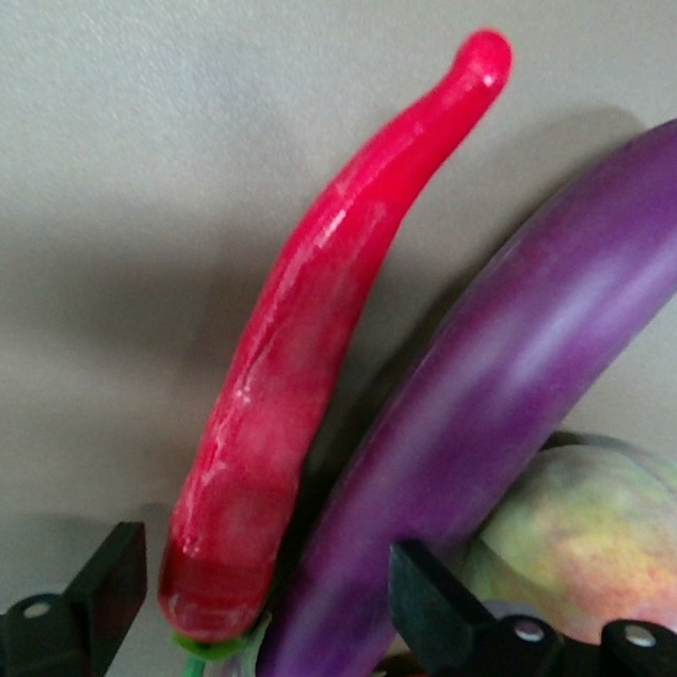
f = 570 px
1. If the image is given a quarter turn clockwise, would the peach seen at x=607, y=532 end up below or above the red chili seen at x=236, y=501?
Below.
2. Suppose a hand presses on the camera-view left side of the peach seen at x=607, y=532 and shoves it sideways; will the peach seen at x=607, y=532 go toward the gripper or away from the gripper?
Away from the gripper.
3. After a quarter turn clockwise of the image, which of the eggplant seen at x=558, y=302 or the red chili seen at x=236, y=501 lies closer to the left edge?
The red chili.
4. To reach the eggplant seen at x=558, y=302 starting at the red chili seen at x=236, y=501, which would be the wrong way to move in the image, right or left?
Left.
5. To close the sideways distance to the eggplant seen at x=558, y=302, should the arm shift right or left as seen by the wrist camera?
Right.
